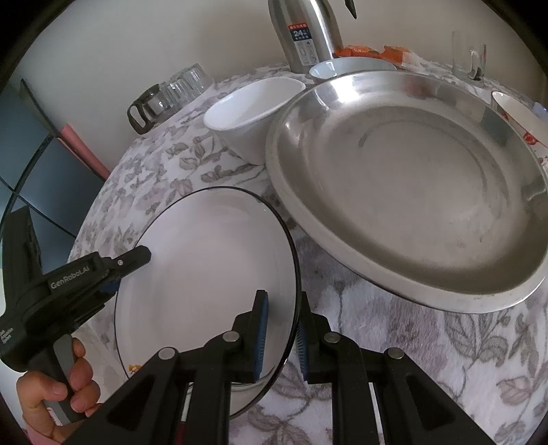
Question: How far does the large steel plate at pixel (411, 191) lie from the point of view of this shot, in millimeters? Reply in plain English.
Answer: The large steel plate at pixel (411, 191) sits 119 millimeters from the camera.

